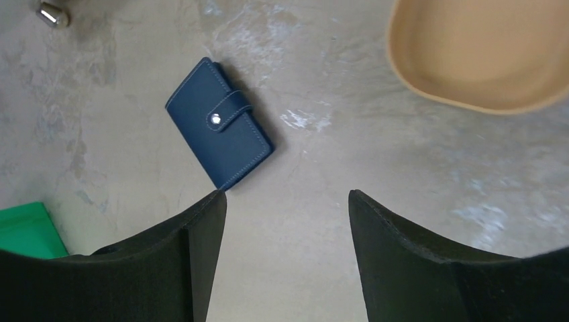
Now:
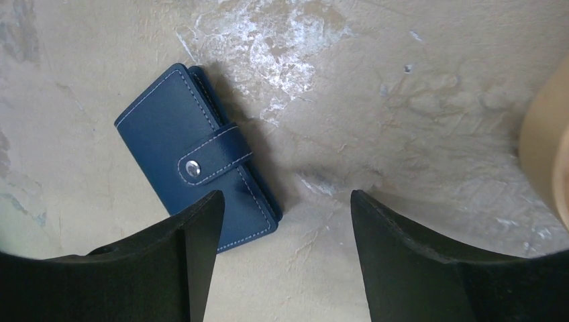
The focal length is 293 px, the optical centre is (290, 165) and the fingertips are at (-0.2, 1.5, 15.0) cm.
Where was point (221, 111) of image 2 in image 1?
[232, 85]
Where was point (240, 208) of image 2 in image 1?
[245, 141]
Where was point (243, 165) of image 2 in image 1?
[246, 112]
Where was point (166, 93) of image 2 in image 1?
[198, 77]
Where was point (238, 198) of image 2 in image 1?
[243, 135]
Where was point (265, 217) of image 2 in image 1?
[262, 143]
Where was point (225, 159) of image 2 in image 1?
[235, 108]
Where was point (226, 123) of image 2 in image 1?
[234, 88]
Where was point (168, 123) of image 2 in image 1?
[199, 95]
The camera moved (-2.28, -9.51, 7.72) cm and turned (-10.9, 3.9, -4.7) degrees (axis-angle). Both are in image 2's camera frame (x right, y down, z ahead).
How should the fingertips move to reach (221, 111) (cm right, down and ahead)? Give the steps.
In image 1: (232, 85)
Lens distortion: small
Corrected for the turn = (232, 85) rotated by (10.9, -3.9, 4.7) degrees = (215, 13)
Disparity in y = 13 - 111 = -98 px
Pixels from centre = 13 - 165 = -152 px
Depth = (focal length · move down - pixels from centre · move ahead) / disparity = (293 · (-9.51) - (-152) · 7.72) / (-98) = (-2786.43 - (-1173.44)) / (-98) = -1612.99 / (-98) = 16.5 cm
Right of the camera = (x - centre x) · depth / focal length = (221 - 290) · 16.5 / 293 = -3.9 cm
Down from the camera = (y - centre y) · depth / focal length = (111 - 165) · 16.5 / 293 = -3.0 cm
From the fingertips = (right, down, depth) - fingertips = (-3.9, -3.0, 16.5) - (-0.2, 1.5, 15.0) = (-3.7, -4.5, 1.5) cm
Between the fingers? no
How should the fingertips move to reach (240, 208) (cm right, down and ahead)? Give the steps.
In image 1: (245, 141)
Lens distortion: small
Corrected for the turn = (245, 141) rotated by (10.9, -3.9, 4.7) degrees = (227, 78)
Disparity in y = 78 - 208 = -130 px
Pixels from centre = 78 - 165 = -87 px
Depth = (focal length · move down - pixels from centre · move ahead) / disparity = (293 · (-9.51) - (-87) · 7.72) / (-130) = (-2786.43 - (-671.64)) / (-130) = -2114.79 / (-130) = 16.3 cm
Right of the camera = (x - centre x) · depth / focal length = (240 - 290) · 16.3 / 293 = -2.8 cm
Down from the camera = (y - centre y) · depth / focal length = (208 - 165) · 16.3 / 293 = 2.4 cm
From the fingertips = (right, down, depth) - fingertips = (-2.8, 2.4, 16.3) - (-0.2, 1.5, 15.0) = (-2.6, 0.9, 1.3) cm
Between the fingers? maybe
